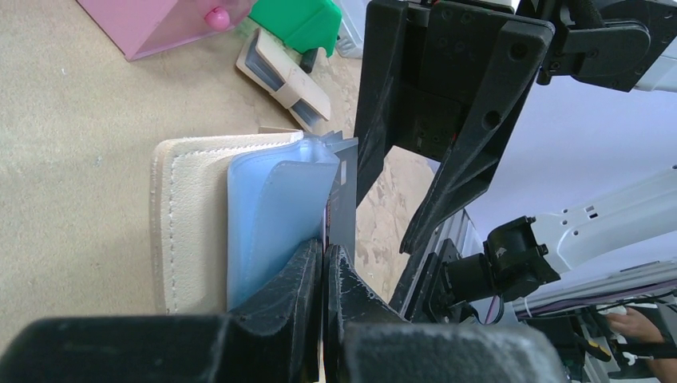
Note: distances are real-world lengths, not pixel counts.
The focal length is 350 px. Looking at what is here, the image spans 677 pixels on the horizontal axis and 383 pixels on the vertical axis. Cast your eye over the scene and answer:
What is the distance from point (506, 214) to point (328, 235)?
70.0cm

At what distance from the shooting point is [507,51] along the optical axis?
0.158 meters

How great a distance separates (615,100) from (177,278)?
747mm

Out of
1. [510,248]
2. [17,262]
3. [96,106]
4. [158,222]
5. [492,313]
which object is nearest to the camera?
[158,222]

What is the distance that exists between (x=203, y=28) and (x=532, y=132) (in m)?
0.618

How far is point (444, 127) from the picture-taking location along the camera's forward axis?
8.59 inches

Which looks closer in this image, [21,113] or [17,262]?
[17,262]

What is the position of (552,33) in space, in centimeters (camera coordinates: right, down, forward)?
(9.5, -7.3, 15.5)

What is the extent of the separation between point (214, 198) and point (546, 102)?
0.705m

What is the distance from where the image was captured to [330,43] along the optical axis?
0.443 m

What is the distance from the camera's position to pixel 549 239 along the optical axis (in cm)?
41.2

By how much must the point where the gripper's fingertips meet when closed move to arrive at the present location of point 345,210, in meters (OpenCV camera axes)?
(0.008, -0.016, 0.019)

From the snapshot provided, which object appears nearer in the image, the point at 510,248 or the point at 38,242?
the point at 38,242

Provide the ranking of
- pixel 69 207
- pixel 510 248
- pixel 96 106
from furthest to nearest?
pixel 510 248, pixel 96 106, pixel 69 207

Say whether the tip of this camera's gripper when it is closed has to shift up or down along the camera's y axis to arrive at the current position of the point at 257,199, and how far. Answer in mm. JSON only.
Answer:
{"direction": "up", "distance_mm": 22}

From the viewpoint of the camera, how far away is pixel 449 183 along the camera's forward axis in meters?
0.183

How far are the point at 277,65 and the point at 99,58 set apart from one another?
147 mm

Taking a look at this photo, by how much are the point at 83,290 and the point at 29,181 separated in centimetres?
6.0

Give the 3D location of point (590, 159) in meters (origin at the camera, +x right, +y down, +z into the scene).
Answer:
(0.467, -0.062, 0.643)

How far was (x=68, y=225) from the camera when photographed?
0.173 metres

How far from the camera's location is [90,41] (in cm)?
22.4

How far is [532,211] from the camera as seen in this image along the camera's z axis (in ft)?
2.360

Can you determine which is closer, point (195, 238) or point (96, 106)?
point (195, 238)

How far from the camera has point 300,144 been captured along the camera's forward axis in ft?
0.411

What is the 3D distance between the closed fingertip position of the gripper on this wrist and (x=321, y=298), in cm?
5.9

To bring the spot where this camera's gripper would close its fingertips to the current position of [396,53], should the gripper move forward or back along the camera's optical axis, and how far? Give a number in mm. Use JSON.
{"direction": "forward", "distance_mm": 38}

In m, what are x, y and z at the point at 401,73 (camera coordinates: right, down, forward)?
(0.035, -0.071, 0.204)
